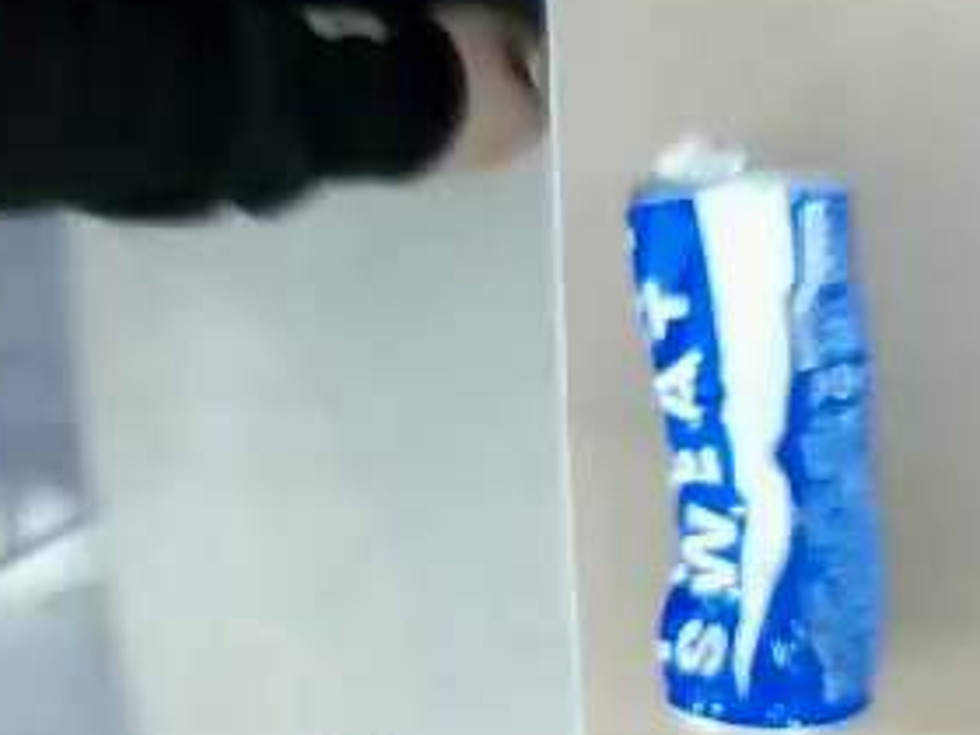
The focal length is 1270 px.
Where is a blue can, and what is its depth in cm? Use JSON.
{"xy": [754, 316], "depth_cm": 26.8}
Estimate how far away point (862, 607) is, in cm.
28.7
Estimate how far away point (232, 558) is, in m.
1.50
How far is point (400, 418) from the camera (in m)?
1.39
